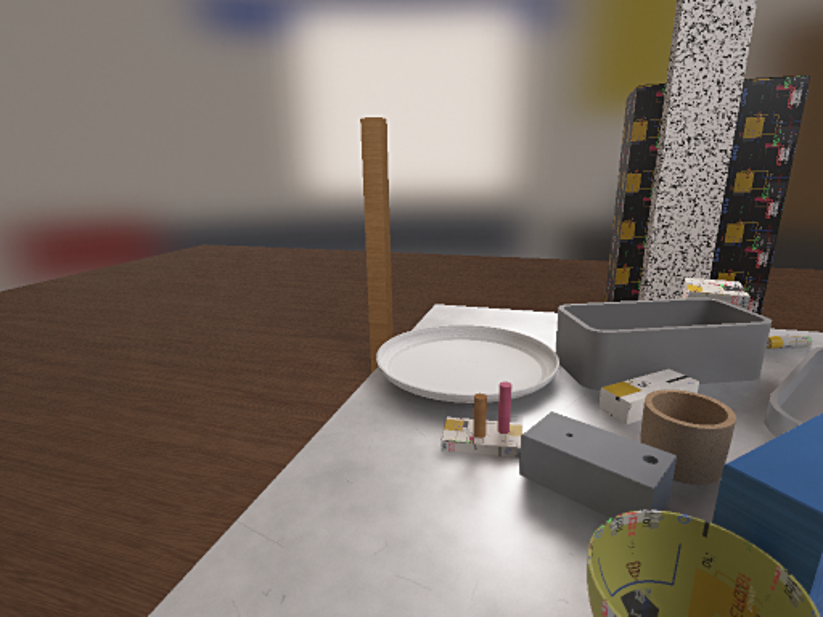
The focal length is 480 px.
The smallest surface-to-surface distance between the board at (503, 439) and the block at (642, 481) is 0.7 cm.
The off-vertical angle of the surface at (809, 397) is 90 deg.
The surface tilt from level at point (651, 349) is 90 deg.
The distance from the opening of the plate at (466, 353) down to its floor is 1.4 cm.
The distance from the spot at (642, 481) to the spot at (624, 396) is 13.4 cm.
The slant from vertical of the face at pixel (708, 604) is 37 deg.
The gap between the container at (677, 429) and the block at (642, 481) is 2.0 cm.
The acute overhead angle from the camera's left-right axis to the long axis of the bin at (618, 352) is 6 deg.
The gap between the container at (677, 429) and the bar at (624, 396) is 2.6 cm.
